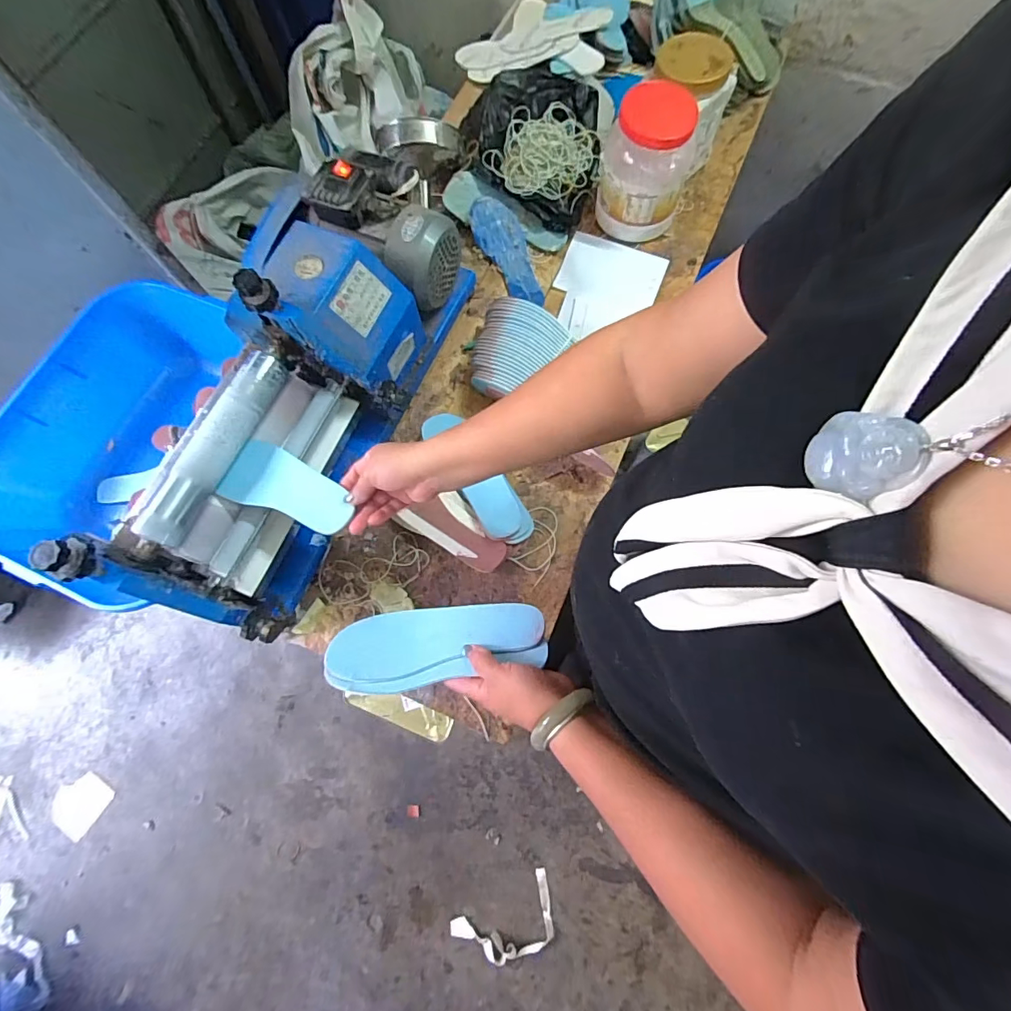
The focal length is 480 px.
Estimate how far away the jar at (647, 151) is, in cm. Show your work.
Endpoints: (662, 79), (625, 243)
True size ≈ 28.3 cm
Size in the image = √((662 − 625)² + (243 − 79)²) = 168 px
Distance = focal length × true size / size in the image = 480 × 28.3 / 168 = 80.9 cm
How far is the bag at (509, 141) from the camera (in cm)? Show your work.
Endpoints: (545, 64), (546, 230)
True size ≈ 30.9 cm
Size in the image = √((546 − 545)² + (230 − 64)²) = 166 px
Distance = focal length × true size / size in the image = 480 × 30.9 / 166 = 89.3 cm
